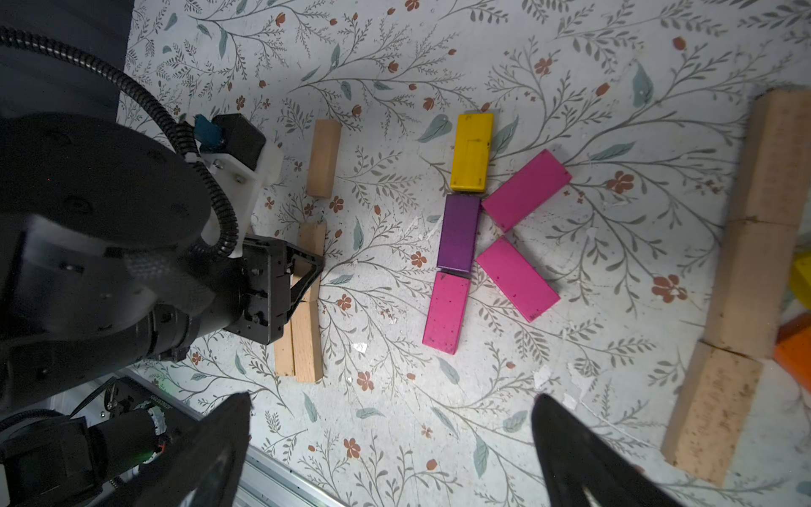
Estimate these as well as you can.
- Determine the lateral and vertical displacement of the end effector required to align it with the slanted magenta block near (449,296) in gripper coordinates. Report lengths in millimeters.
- The gripper should go 46 millimeters right and 53 millimeters down.
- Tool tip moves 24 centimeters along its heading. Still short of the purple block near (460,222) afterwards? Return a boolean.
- false
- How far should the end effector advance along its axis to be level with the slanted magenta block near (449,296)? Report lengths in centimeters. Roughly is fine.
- 13 centimeters.
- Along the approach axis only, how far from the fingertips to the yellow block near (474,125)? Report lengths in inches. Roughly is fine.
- 8 inches from the fingertips.
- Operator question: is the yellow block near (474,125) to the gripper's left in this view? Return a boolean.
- false
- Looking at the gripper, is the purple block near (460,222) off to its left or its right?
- That's right.
